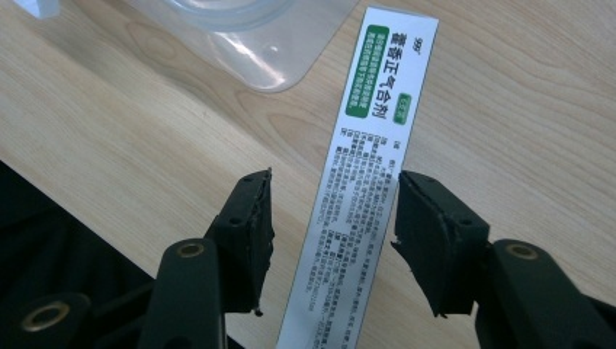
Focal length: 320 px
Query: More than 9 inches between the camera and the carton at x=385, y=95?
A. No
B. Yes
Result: A. No
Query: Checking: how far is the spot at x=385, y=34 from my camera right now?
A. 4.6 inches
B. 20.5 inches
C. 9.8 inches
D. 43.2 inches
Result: A. 4.6 inches
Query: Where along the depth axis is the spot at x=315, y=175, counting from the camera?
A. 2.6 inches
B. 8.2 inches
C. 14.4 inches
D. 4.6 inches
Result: B. 8.2 inches
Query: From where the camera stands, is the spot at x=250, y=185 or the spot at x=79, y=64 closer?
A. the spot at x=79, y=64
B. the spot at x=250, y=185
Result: B. the spot at x=250, y=185
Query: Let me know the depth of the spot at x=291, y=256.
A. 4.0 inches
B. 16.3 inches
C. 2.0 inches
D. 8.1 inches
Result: D. 8.1 inches
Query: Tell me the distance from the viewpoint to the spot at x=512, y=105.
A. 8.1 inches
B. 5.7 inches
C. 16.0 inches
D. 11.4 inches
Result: A. 8.1 inches
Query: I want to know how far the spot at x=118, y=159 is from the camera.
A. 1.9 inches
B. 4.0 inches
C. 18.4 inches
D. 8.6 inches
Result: D. 8.6 inches
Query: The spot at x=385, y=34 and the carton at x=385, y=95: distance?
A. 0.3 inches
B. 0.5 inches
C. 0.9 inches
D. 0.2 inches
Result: C. 0.9 inches
